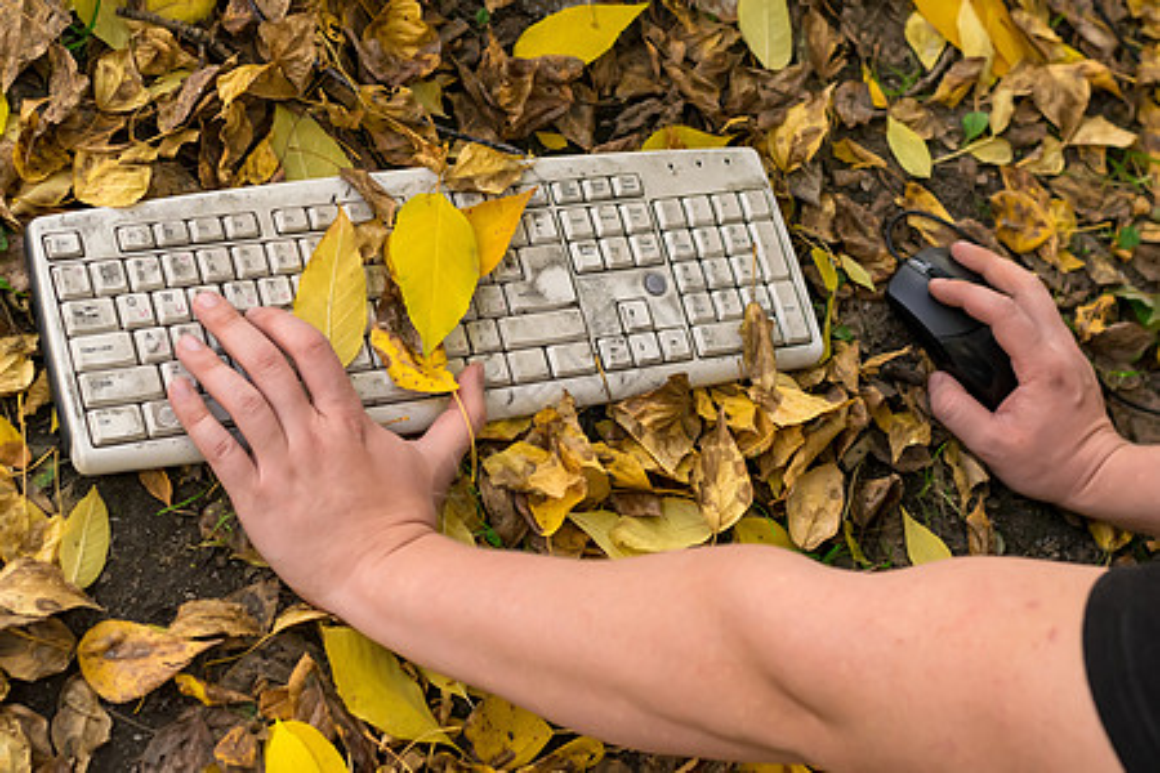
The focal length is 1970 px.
**I'm about to grab the yellow leaf near (x=434, y=264). How wide is it (cm)?**
4.7 centimetres

**Tell me how wide the computer mouse near (x=952, y=328) is. [cm]**
5.6 centimetres

**Tell me the distance from the viewpoint to the yellow leaf near (x=434, y=264). [cm]**
111.5 centimetres

**Need the yellow leaf near (x=434, y=264)'s length. [cm]**
8.5 centimetres

**The keyboard near (x=529, y=318): how long (cm)?**
43.7 centimetres

